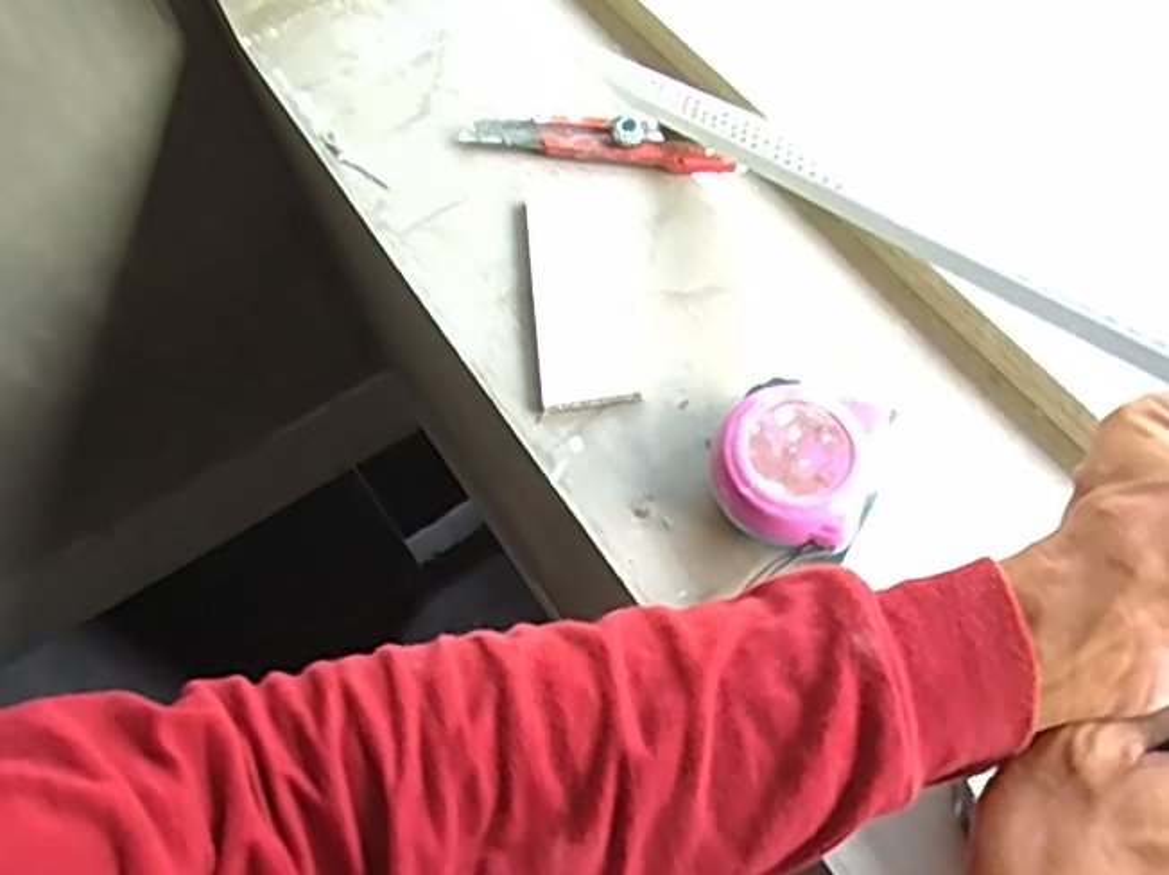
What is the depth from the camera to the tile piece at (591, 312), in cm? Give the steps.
Edges: (575, 187), (595, 407)
Real size parallel to the image plane ≈ 12.5 cm
Apparent size = √((595 - 575)² + (407 - 187)²) = 221 px
Focal length ≈ 1030 px
Depth = focal length × real size / apparent size = 1030 × 12.5 / 221 = 58.3 cm
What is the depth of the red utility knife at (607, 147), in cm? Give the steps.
Edges: (460, 129), (736, 164)
Real size parallel to the image plane ≈ 17.1 cm
Apparent size = √((736 - 460)² + (164 - 129)²) = 278 px
Depth = focal length × real size / apparent size = 1030 × 17.1 / 278 = 63.4 cm
